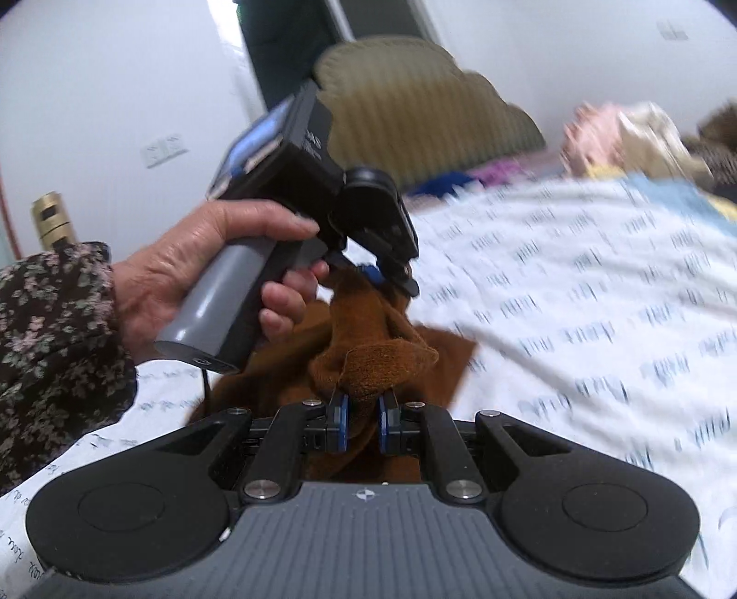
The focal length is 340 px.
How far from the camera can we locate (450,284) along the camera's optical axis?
40.2cm

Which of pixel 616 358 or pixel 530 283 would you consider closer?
pixel 616 358

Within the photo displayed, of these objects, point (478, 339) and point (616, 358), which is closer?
point (616, 358)

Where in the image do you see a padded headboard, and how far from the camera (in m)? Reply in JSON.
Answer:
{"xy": [415, 102], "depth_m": 1.443}

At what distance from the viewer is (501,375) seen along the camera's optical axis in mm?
241

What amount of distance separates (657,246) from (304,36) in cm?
168.8

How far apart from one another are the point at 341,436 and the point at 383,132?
61.44 inches

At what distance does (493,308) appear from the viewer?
1.064 ft

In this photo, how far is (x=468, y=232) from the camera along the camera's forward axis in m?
0.53

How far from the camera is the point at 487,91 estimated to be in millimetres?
1634

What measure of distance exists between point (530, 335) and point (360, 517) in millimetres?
254

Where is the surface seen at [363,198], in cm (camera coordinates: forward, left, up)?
(22.3, 0.1, 7.4)

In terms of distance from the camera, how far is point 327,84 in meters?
1.25

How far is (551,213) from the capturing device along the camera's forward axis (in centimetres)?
47.8

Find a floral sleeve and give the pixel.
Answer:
[51, 341]

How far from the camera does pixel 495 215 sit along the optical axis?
0.55m

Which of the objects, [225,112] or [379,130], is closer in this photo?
[225,112]

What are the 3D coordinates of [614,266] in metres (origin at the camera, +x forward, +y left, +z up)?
(0.293, -0.264, 0.046)

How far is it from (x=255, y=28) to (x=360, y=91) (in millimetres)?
612
